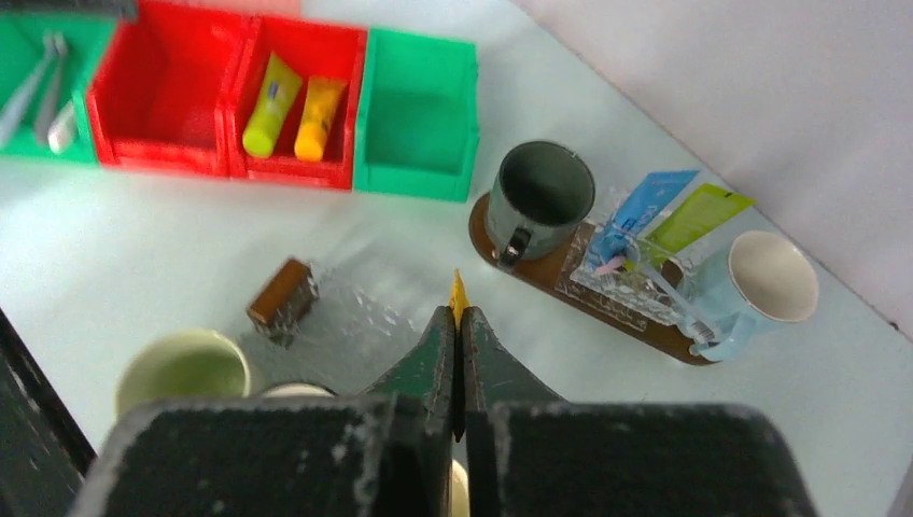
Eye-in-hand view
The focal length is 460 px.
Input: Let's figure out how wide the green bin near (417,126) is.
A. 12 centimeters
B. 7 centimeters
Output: A.
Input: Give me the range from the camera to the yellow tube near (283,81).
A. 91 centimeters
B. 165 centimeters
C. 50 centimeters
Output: C.
